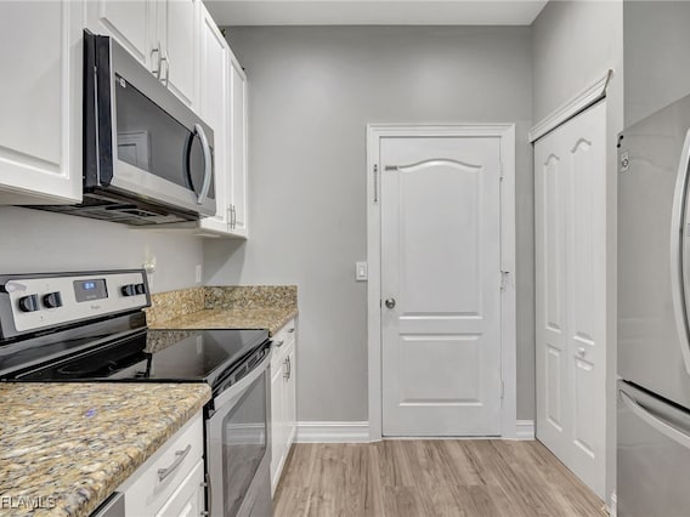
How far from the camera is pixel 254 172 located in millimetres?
2960

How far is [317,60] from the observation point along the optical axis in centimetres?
294

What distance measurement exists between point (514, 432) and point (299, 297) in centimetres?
170

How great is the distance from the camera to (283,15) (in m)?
2.80

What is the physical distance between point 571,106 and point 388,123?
1.13 m

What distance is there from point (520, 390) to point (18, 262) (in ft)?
9.19

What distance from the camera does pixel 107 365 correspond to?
1.30m

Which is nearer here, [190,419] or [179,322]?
[190,419]

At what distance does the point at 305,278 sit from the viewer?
2943 millimetres

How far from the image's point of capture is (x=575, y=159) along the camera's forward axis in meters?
2.30

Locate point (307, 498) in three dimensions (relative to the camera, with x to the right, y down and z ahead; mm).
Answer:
(-186, 1217, 2208)

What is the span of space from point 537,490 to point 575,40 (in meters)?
2.39

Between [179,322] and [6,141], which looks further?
[179,322]

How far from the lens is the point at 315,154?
9.68 ft

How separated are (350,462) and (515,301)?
1.48 meters

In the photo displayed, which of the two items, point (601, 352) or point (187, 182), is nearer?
point (187, 182)

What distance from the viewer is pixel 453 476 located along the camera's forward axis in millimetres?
2387

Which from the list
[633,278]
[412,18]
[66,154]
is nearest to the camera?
[66,154]

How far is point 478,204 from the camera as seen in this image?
2894mm

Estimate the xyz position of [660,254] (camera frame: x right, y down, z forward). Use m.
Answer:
(1.03, -0.01, 1.37)

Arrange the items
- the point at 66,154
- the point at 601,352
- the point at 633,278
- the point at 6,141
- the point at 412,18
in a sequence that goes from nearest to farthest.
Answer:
the point at 6,141
the point at 66,154
the point at 633,278
the point at 601,352
the point at 412,18

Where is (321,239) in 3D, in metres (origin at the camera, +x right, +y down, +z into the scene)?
(-0.16, -0.13, 2.95)

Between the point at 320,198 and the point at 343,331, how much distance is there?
92 centimetres
